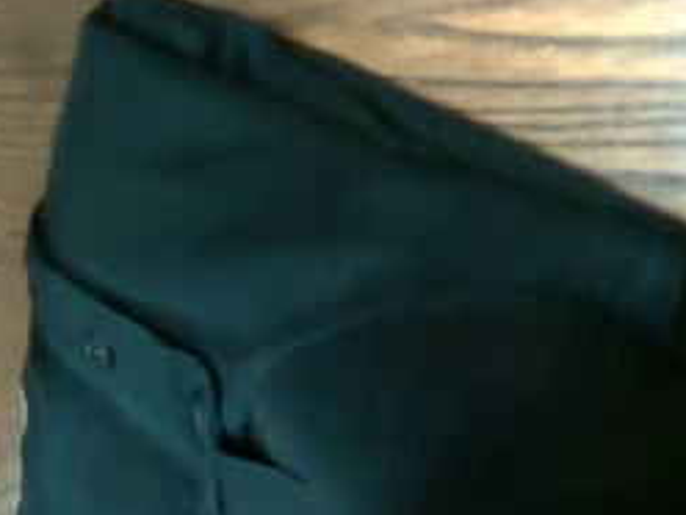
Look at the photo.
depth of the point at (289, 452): 0.20m.
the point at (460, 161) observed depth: 0.23m.
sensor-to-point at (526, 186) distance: 0.22m.
